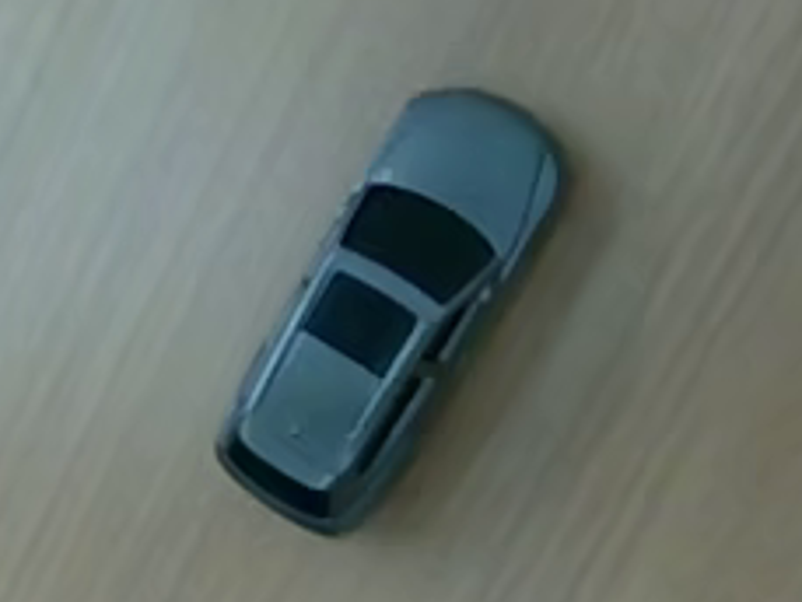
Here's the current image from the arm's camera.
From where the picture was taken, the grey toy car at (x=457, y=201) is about 18.5 cm away.
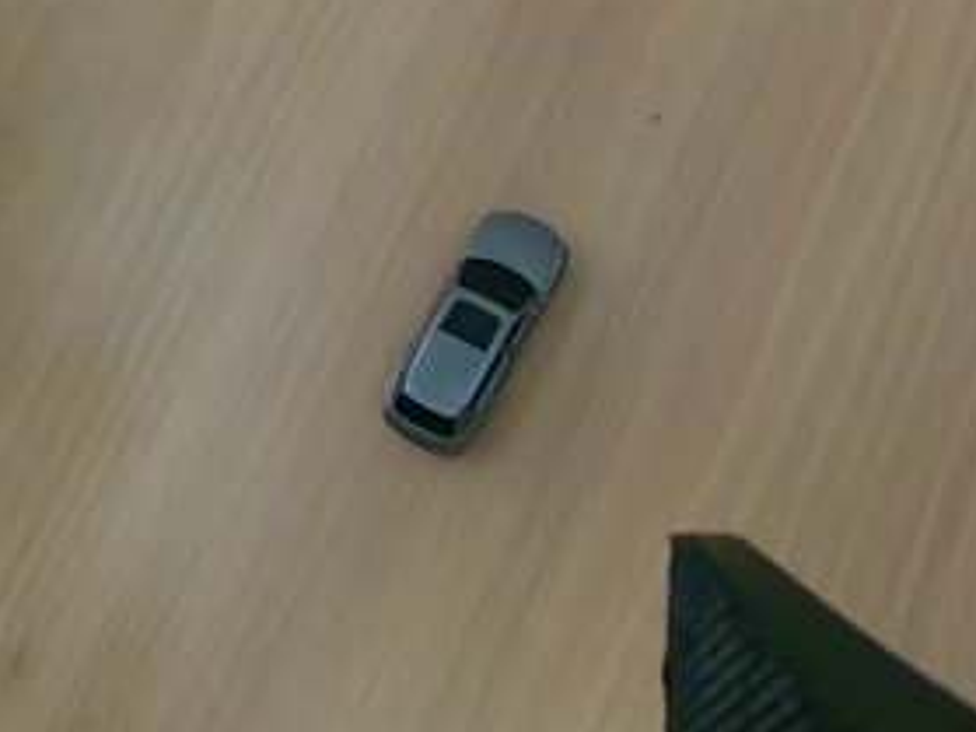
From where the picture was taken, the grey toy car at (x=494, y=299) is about 35.2 cm away.
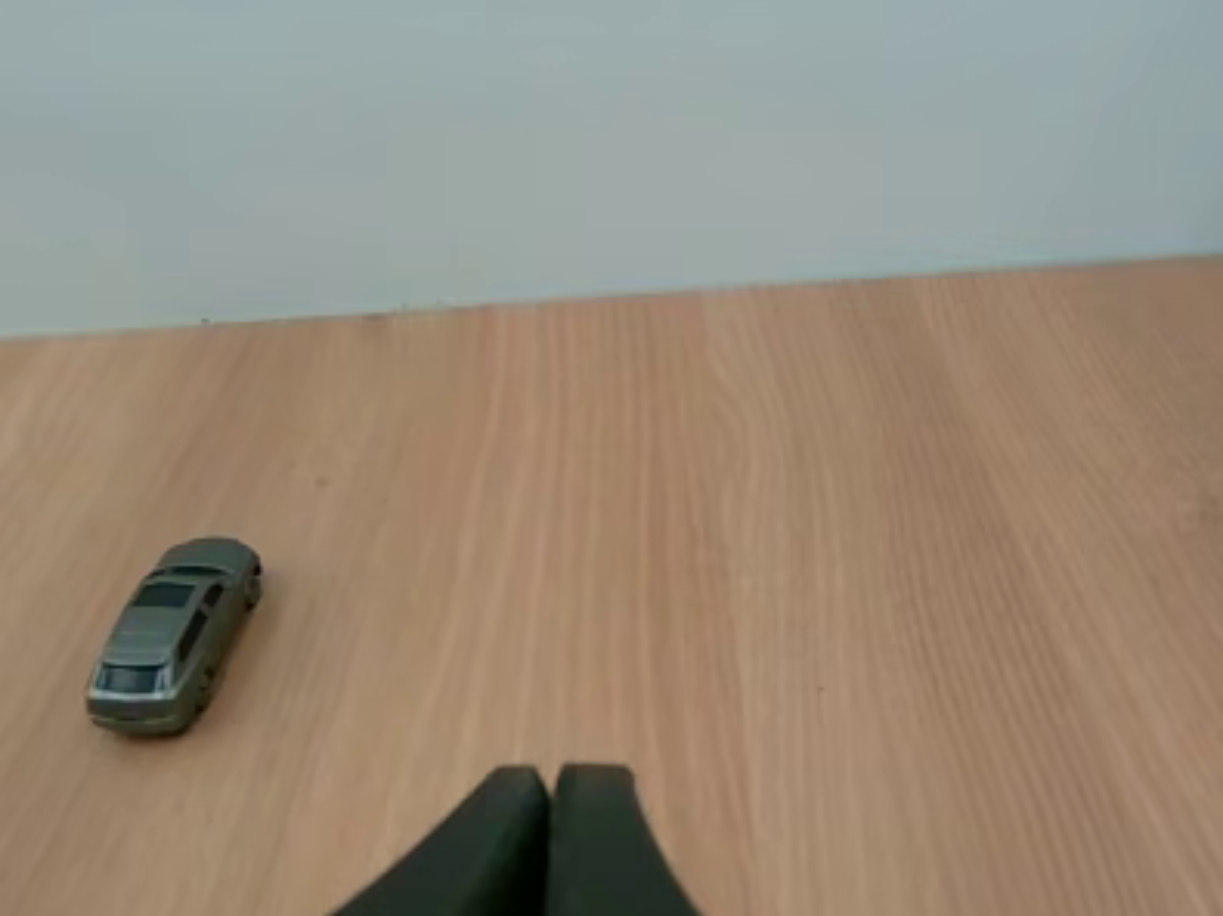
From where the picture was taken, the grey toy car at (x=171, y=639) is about 29.9 cm away.
